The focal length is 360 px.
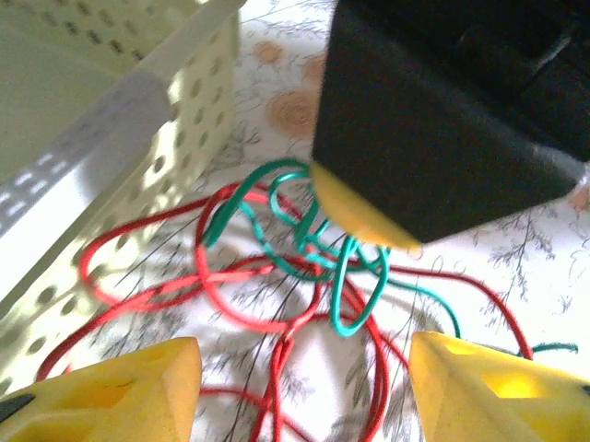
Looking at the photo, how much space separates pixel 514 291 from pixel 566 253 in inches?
1.55

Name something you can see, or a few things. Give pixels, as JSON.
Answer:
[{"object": "red cable", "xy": [241, 318]}]

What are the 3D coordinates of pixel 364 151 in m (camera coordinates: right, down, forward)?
(0.015, -0.016, 0.082)

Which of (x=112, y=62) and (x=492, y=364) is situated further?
(x=112, y=62)

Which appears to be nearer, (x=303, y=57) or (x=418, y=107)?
(x=418, y=107)

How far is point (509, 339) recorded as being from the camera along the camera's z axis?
158 mm

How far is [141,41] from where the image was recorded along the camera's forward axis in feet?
0.57

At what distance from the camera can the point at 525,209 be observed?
0.07 metres

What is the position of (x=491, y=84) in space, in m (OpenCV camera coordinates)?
(0.037, -0.026, 0.068)

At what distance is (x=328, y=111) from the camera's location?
0.08m

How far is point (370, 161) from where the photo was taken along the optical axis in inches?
3.25

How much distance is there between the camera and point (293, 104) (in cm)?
21.3

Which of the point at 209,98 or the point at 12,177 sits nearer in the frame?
the point at 12,177

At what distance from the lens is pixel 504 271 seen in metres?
0.17

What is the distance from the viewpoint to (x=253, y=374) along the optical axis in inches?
5.64

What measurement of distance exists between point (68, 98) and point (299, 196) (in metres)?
0.14

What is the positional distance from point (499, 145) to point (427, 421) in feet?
0.21

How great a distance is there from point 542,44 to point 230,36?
119mm
